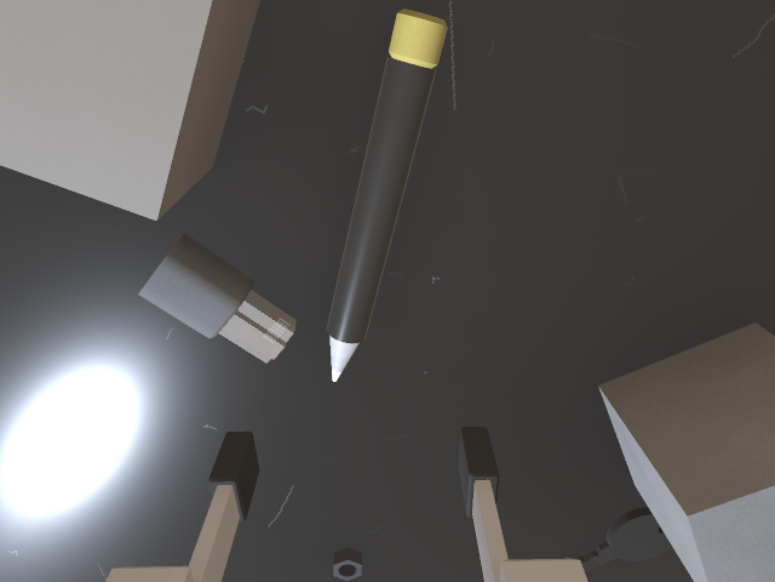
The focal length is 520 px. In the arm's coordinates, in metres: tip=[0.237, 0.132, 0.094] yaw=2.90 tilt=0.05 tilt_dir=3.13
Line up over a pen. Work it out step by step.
Pen: at (384, 177)
Spot straight below the gripper: (357, 382)
Error right in the image ≈ 0.008 m
Error up in the image ≈ 0.062 m
Image right, in the arm's axes = (cos(yaw), sin(yaw)) = (cos(2.90), sin(2.90)) = (-0.971, 0.239)
Image up, in the arm's axes = (-sin(yaw), cos(yaw)) = (-0.239, -0.971)
Move = error right × image right + error up × image up = 0.008 × (-0.971, 0.239) + 0.062 × (-0.239, -0.971) = (-0.023, -0.058) m
New position = tip + move = (0.237, 0.132) + (-0.023, -0.058) = (0.214, 0.074) m
Distance to move = √((-0.023)² + (-0.058)²) = 0.062 m
Lined up already (within 0.02 m)? 0.062 ≥ 0.02, so no
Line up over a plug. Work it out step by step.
Plug: at (217, 300)
Spot straight below the gripper: (357, 382)
Error right in the image ≈ -0.031 m
Error up in the image ≈ 0.036 m
Image right, in the arm's axes = (cos(yaw), sin(yaw)) = (cos(2.90), sin(2.90)) = (-0.971, 0.239)
Image up, in the arm's axes = (-sin(yaw), cos(yaw)) = (-0.239, -0.971)
Move = error right × image right + error up × image up = -0.031 × (-0.971, 0.239) + 0.036 × (-0.239, -0.971) = (0.021, -0.042) m
New position = tip + move = (0.237, 0.132) + (0.021, -0.042) = (0.258, 0.090) m
Distance to move = √(0.021² + (-0.042)²) = 0.047 m
Lined up already (within 0.02 m)? 0.047 ≥ 0.02, so no
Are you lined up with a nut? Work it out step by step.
Nut: at (348, 564)
Spot straight below the gripper: (357, 382)
Error right in the image ≈ -0.007 m
Error up in the image ≈ -0.078 m
Image right, in the arm's axes = (cos(yaw), sin(yaw)) = (cos(2.90), sin(2.90)) = (-0.971, 0.239)
Image up, in the arm's axes = (-sin(yaw), cos(yaw)) = (-0.239, -0.971)
Move = error right × image right + error up × image up = -0.007 × (-0.971, 0.239) + (-0.078) × (-0.239, -0.971) = (0.025, 0.074) m
New position = tip + move = (0.237, 0.132) + (0.025, 0.074) = (0.262, 0.206) m
Distance to move = √(0.025² + 0.074²) = 0.078 m
Lined up (within 0.02 m)? 0.078 ≥ 0.02, so no
